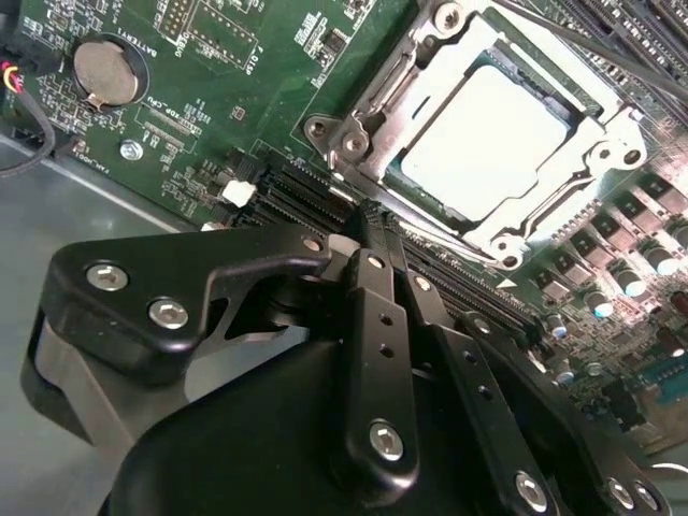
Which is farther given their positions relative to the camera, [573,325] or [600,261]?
[573,325]

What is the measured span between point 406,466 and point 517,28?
0.407 feet

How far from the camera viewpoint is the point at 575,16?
0.402ft

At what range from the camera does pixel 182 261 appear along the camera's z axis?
0.269ft

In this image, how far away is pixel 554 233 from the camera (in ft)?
0.545

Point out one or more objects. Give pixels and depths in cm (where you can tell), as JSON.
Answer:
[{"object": "cpu cover", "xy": [371, 119], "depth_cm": 14.0}, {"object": "thin wire locking lever", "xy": [430, 230]}]

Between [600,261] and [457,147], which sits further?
[600,261]

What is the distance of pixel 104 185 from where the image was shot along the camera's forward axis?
0.528 ft

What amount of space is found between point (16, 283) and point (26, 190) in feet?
0.240

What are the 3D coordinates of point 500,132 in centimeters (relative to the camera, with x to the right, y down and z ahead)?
(5.1, -4.0, 13.7)

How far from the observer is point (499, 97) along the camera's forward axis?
130mm

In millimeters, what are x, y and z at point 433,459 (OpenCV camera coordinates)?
(15, 34, 71)

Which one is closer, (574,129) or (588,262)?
(574,129)

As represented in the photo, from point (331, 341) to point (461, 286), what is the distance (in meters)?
0.107

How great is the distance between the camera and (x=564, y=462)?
3.39 inches

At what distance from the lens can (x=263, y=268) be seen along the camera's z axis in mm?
95

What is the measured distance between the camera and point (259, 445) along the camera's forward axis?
61 millimetres

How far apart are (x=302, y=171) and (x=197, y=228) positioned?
0.052m
